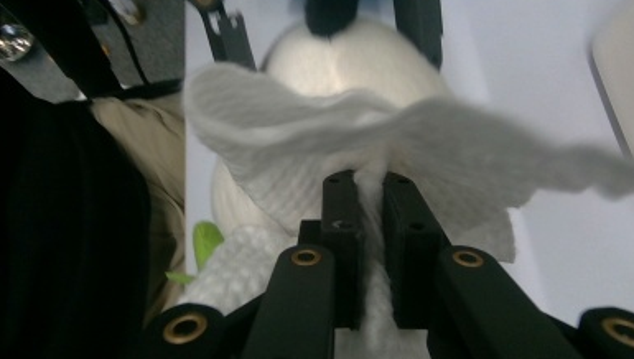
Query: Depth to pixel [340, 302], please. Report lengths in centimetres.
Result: 8.1 cm
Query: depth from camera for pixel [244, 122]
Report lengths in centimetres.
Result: 11.9 cm
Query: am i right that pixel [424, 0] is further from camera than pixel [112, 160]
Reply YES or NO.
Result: NO
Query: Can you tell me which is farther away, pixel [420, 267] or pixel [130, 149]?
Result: Pixel [130, 149]
